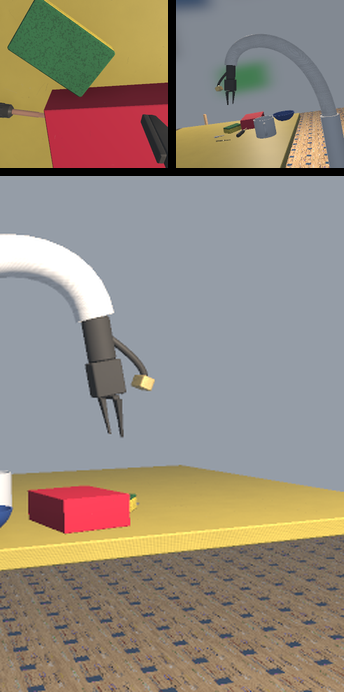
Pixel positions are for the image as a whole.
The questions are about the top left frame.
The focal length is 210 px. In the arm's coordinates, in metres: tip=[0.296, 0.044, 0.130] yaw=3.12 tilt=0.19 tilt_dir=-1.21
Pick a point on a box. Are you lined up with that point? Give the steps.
Box: pixel (118, 128)
Where the gripper would land: (78, 55)
Offset right in the image ≈ 0.042 m
Offset up in the image ≈ -0.062 m
Image right, in the arm's axes = (cos(yaw), sin(yaw)) = (cos(3.12), sin(3.12)) = (-1.000, 0.022)
Image up, in the arm's axes = (-sin(yaw), cos(yaw)) = (-0.022, -1.000)
Move = offset right × image right + offset up × image up = 0.042 × (-1.000, 0.022) + (-0.062) × (-0.022, -1.000) = (-0.041, 0.063) m
Goal = tip + move = (0.296, 0.044) + (-0.041, 0.063) = (0.255, 0.107) m
Distance to move = √((-0.041)² + 0.063²) = 0.075 m
Lined up (within 0.02 m)? 0.075 ≥ 0.02, so no
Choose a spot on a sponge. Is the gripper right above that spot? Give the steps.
Sponge: pixel (60, 47)
Where the gripper would land: (78, 55)
Offset right in the image ≈ -0.017 m
Offset up in the image ≈ 0.008 m
Image right, in the arm's axes = (cos(yaw), sin(yaw)) = (cos(3.12), sin(3.12)) = (-1.000, 0.022)
Image up, in the arm's axes = (-sin(yaw), cos(yaw)) = (-0.022, -1.000)
Move = offset right × image right + offset up × image up = -0.017 × (-1.000, 0.022) + 0.008 × (-0.022, -1.000) = (0.017, -0.008) m
Goal = tip + move = (0.296, 0.044) + (0.017, -0.008) = (0.313, 0.036) m
Distance to move = √(0.017² + (-0.008)²) = 0.019 m
Lined up (within 0.02 m)? 0.019 < 0.02, so yes
